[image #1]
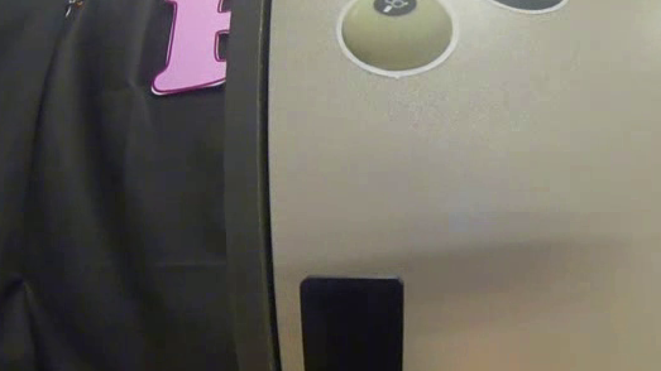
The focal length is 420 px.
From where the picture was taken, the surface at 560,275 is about 4.6 in away.
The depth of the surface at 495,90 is 5.0 in.
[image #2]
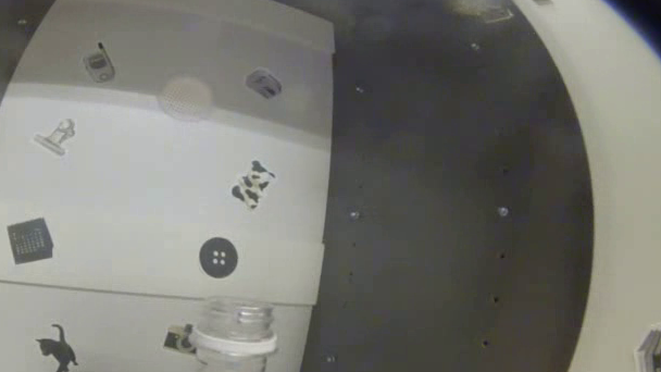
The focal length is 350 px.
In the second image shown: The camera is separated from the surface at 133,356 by 9.6 in.
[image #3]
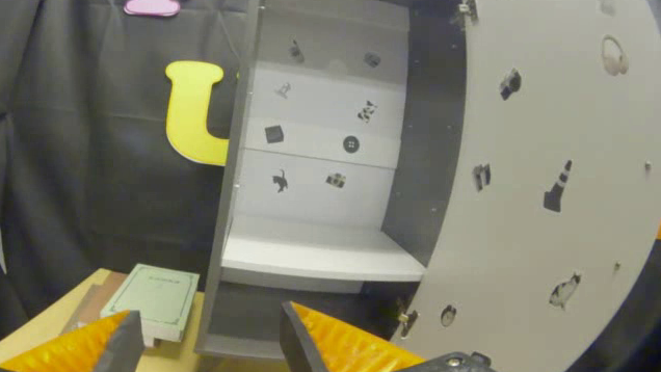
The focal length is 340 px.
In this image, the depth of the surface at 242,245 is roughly 22.1 in.
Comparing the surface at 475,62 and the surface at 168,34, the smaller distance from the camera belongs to the surface at 475,62.
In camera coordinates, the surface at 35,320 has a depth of 19.6 in.
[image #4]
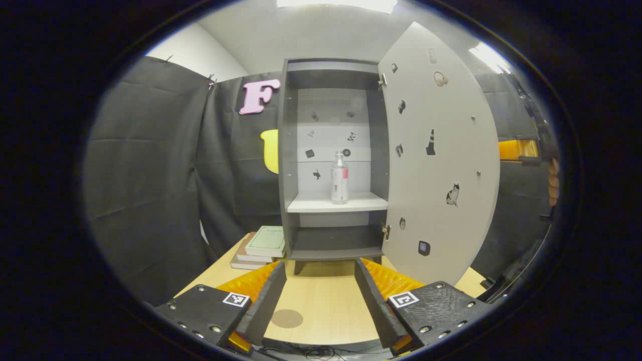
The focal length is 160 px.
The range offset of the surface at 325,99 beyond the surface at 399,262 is 14.1 in.
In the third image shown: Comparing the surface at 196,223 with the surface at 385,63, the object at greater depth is the surface at 196,223.
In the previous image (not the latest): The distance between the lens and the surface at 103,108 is 29.9 in.
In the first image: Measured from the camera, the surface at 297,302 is 5.2 in away.
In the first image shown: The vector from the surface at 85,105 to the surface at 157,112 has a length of 7.7 in.
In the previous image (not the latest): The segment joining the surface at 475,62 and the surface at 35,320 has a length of 42.9 in.
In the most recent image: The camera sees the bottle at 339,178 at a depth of 22.0 in.
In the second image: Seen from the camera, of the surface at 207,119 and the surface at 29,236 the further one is the surface at 207,119.
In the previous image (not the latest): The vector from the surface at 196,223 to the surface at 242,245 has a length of 15.6 in.
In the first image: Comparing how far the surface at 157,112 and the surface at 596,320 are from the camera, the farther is the surface at 157,112.
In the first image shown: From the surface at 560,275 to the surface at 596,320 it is 1.0 in.
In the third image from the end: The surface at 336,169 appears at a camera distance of 16.2 in.
